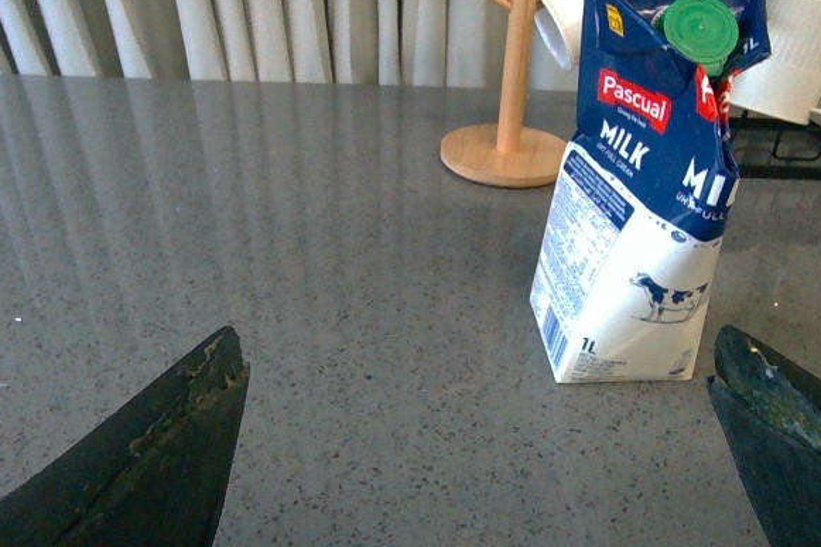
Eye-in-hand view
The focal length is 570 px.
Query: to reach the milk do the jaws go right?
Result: Yep
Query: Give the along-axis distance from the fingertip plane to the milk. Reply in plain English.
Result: 14.1 centimetres or so.
